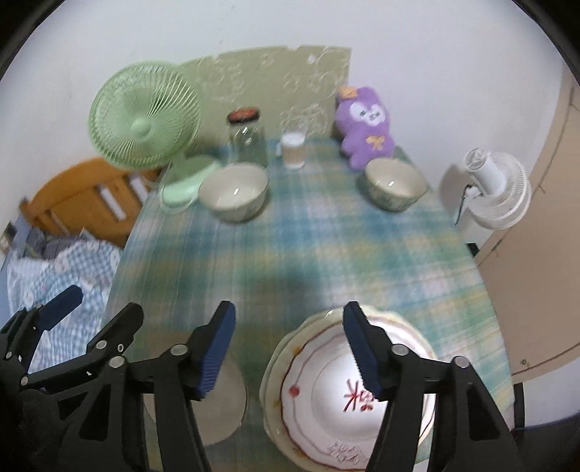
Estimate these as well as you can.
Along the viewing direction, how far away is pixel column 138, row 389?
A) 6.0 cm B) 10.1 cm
A
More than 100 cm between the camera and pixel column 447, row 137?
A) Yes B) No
B
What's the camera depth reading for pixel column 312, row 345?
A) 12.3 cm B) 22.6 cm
B
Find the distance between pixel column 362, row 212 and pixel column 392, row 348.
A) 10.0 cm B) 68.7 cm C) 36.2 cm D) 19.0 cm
C
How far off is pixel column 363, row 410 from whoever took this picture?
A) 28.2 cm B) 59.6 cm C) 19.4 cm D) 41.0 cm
C
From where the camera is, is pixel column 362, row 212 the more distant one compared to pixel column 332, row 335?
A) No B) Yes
B
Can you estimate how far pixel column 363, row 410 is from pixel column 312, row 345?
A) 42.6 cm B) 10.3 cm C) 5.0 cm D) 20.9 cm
B
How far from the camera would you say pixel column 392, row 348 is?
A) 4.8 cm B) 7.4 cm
B
